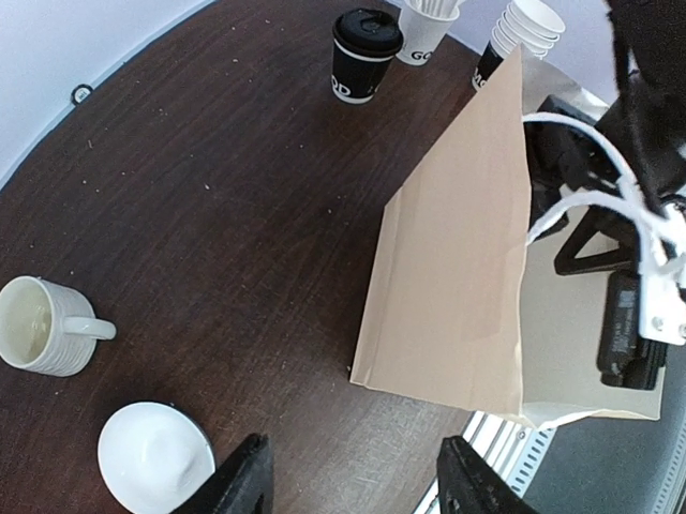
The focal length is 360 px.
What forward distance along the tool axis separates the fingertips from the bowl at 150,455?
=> 12 cm forward.
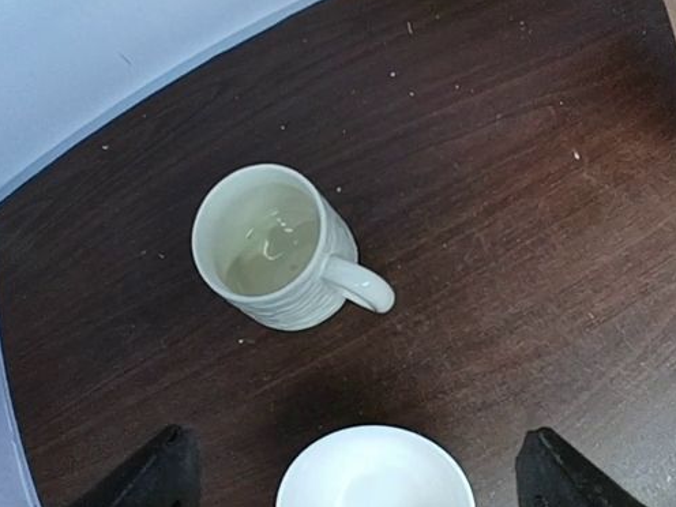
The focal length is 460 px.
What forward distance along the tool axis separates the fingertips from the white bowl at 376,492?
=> 11 cm forward.
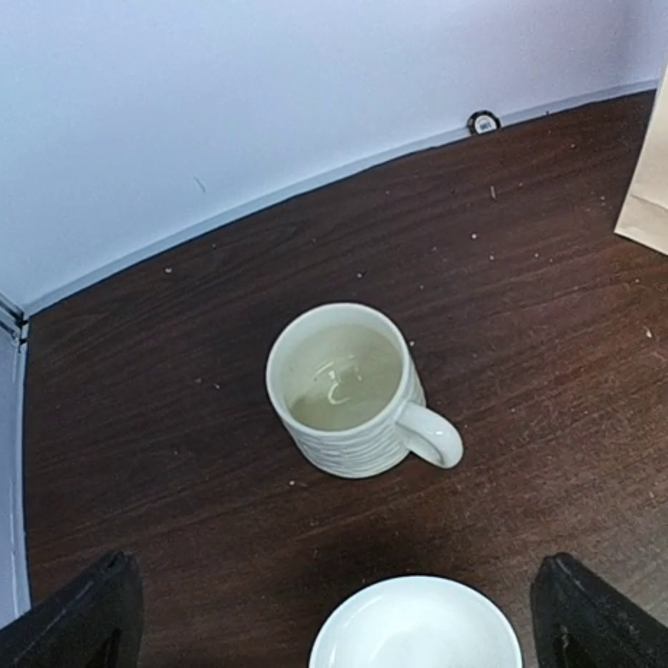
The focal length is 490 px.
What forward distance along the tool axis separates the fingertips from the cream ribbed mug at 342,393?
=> 25 cm forward.
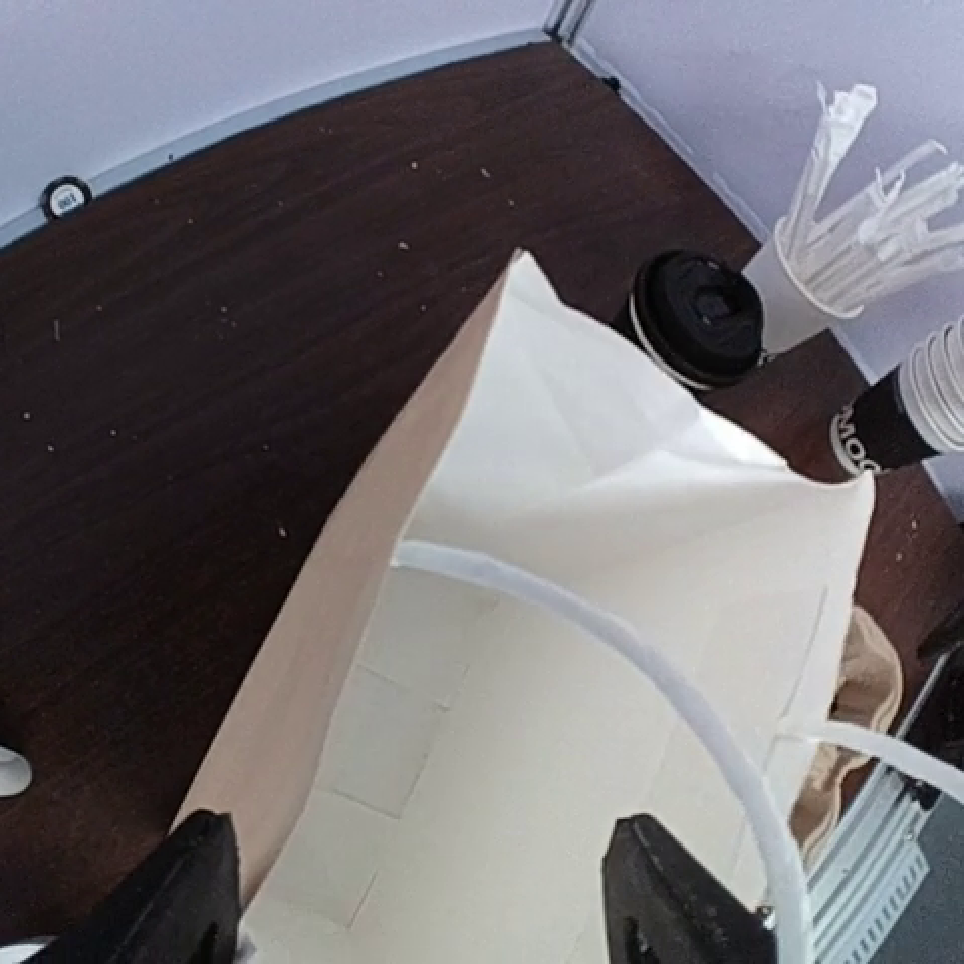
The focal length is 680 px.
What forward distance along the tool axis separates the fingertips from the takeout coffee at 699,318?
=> 30 cm forward.
